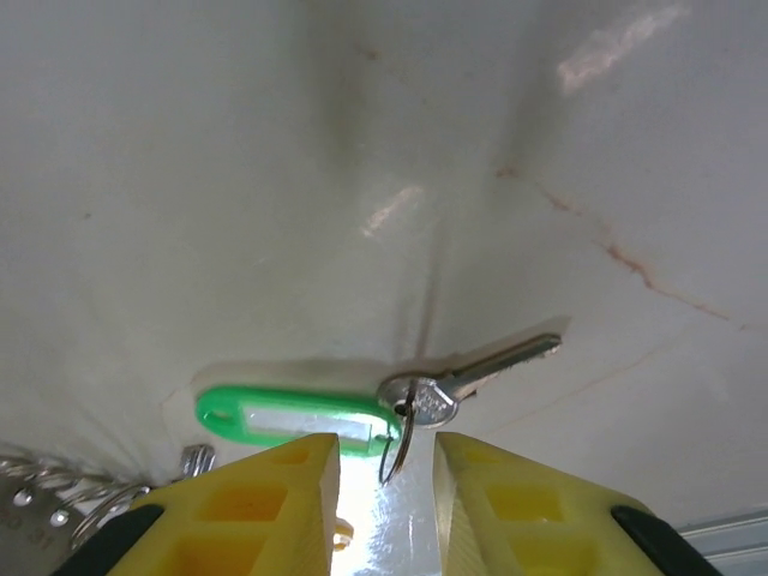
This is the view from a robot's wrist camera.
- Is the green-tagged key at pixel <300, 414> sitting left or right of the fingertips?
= left
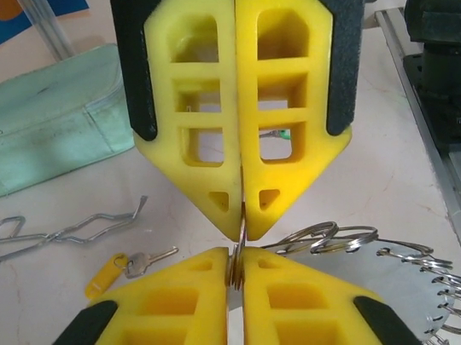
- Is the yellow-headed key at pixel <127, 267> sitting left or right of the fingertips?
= left
